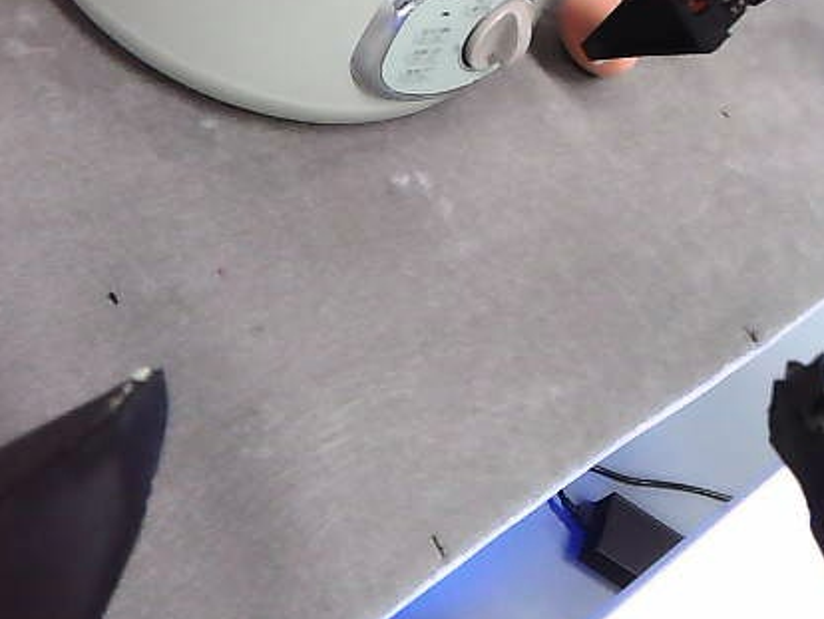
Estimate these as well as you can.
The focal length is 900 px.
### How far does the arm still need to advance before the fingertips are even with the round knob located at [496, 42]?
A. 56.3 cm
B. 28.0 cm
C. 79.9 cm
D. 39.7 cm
B. 28.0 cm

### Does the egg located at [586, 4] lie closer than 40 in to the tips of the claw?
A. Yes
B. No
A. Yes

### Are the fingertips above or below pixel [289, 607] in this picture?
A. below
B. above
B. above

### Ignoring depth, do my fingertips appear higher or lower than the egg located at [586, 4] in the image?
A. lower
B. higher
A. lower

